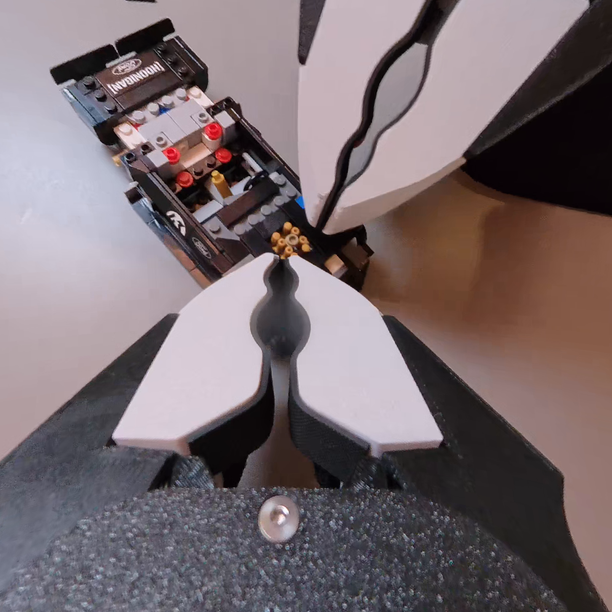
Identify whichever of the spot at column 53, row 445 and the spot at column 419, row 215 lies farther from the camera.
My answer is the spot at column 419, row 215.
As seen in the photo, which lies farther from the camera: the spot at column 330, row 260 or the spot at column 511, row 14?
The farther one is the spot at column 330, row 260.
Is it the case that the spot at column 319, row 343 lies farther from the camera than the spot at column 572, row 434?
nope
